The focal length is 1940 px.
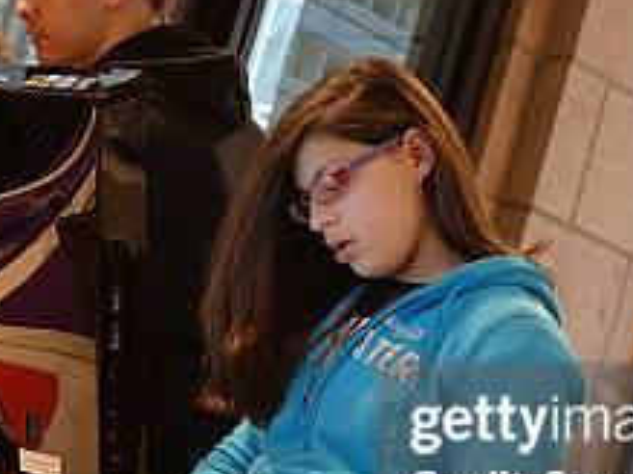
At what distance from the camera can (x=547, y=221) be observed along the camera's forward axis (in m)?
4.99

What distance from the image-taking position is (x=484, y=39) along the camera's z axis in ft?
17.0

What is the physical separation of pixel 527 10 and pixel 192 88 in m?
3.26

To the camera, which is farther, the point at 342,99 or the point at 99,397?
the point at 342,99

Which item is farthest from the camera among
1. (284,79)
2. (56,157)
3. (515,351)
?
(284,79)

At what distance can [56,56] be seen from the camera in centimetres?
229

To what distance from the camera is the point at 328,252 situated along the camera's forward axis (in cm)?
187

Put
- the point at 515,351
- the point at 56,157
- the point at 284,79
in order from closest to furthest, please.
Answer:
the point at 56,157
the point at 515,351
the point at 284,79

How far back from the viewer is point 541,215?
196 inches

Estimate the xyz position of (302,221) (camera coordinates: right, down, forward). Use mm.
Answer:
(-14, -15, 1839)

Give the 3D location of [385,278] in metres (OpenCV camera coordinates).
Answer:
(0.06, 0.04, 1.82)

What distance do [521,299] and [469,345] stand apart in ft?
0.26

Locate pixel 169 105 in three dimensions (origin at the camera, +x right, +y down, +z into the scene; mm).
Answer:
(-150, -134, 1976)

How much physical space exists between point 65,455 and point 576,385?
45cm

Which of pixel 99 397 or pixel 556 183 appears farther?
pixel 556 183

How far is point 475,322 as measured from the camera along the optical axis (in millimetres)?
1626

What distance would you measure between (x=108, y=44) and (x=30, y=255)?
93cm

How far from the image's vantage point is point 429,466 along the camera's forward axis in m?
1.61

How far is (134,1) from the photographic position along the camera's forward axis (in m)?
2.29

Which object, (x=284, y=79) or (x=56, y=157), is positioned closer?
(x=56, y=157)

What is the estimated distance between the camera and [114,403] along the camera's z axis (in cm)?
138

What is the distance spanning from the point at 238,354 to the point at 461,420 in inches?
11.4

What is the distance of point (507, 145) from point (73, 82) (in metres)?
3.83
